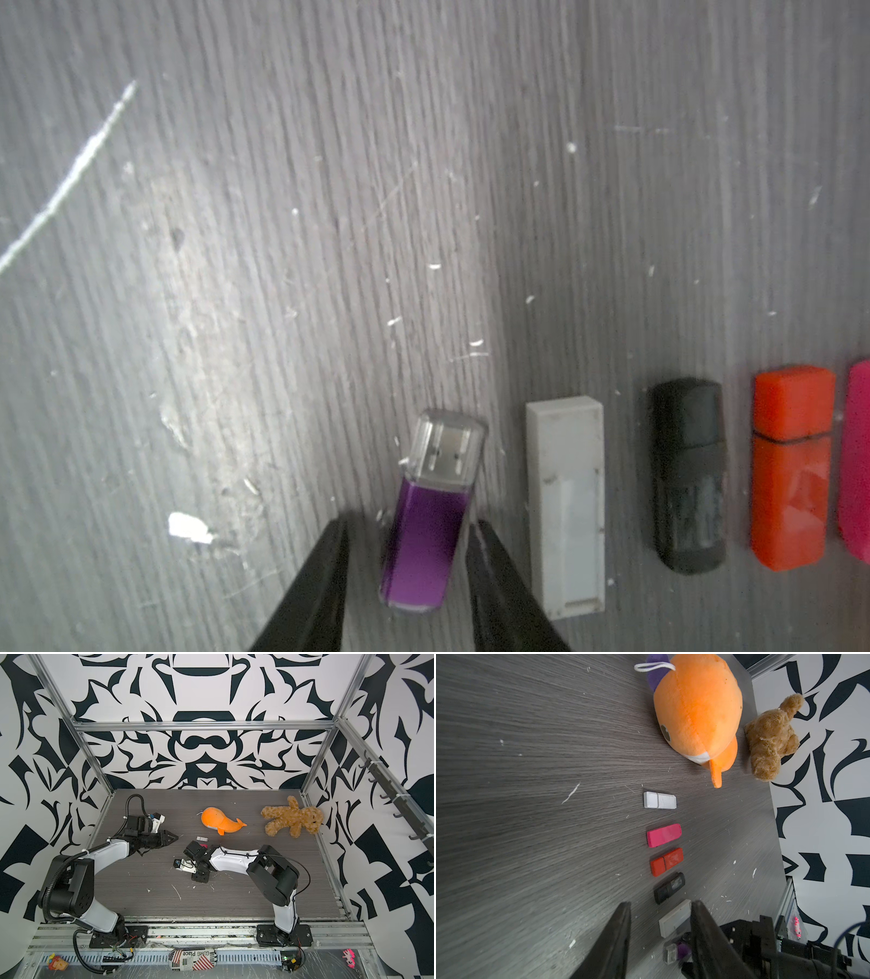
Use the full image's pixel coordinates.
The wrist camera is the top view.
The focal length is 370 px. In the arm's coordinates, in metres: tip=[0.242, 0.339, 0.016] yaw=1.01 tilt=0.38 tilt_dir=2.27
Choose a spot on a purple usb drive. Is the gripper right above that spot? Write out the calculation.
Purple usb drive: at (424, 542)
Where the gripper would land: (418, 538)
Gap right in the image ≈ 0.000 m
Gap up in the image ≈ 0.001 m
Image right, in the arm's axes = (cos(yaw), sin(yaw)) = (cos(1.01), sin(1.01)) = (0.532, 0.847)
Image up, in the arm's axes = (-sin(yaw), cos(yaw)) = (-0.847, 0.532)
Move = gap right × image right + gap up × image up = 0.000 × (0.532, 0.847) + 0.001 × (-0.847, 0.532) = (-0.001, 0.001) m
New position = tip + move = (0.242, 0.339) + (-0.001, 0.001) = (0.241, 0.340) m
Distance to move = √((-0.001)² + 0.001²) = 0.001 m
Lined up (within 0.02 m)? 0.001 < 0.02, so yes
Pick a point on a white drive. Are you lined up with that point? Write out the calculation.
White drive: at (569, 507)
Where the gripper would land: (418, 538)
Gap right in the image ≈ 0.037 m
Gap up in the image ≈ 0.008 m
Image right, in the arm's axes = (cos(yaw), sin(yaw)) = (cos(1.01), sin(1.01)) = (0.532, 0.847)
Image up, in the arm's axes = (-sin(yaw), cos(yaw)) = (-0.847, 0.532)
Move = gap right × image right + gap up × image up = 0.037 × (0.532, 0.847) + 0.008 × (-0.847, 0.532) = (0.013, 0.036) m
New position = tip + move = (0.242, 0.339) + (0.013, 0.036) = (0.255, 0.375) m
Distance to move = √(0.013² + 0.036²) = 0.038 m
Lined up (within 0.02 m)? 0.038 ≥ 0.02, so no
